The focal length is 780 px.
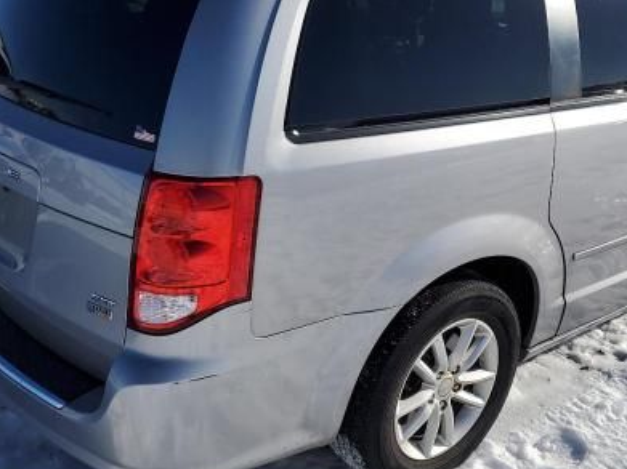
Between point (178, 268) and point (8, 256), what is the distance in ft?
2.29

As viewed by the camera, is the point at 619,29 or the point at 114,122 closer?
the point at 114,122

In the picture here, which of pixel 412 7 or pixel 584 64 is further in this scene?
pixel 584 64

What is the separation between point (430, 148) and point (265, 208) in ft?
1.81

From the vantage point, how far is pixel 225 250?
1.88m

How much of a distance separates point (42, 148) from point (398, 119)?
940mm

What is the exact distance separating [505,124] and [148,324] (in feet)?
3.98

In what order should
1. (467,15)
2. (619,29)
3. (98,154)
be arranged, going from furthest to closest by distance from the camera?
(619,29)
(467,15)
(98,154)

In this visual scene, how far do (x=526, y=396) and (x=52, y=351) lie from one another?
1.84 m

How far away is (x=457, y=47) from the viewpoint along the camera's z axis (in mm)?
2283

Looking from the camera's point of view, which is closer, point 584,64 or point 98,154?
point 98,154

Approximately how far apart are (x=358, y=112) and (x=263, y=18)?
0.36 m

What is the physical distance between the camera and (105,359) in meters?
2.06

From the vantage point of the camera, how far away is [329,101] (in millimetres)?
1999

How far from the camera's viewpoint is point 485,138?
2.29 m

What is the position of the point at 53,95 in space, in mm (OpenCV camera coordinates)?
(-697, -378, 2157)

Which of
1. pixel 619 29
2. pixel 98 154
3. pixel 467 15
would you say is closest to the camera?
pixel 98 154

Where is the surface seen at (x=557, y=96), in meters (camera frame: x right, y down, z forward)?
(0.81, -0.46, 2.52)

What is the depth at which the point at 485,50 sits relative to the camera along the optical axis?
7.68 feet

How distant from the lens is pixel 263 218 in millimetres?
1888

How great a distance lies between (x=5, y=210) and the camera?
2.30 m

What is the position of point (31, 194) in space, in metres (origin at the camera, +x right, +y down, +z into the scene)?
(-0.75, -0.11, 2.15)

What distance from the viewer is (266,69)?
1870 millimetres
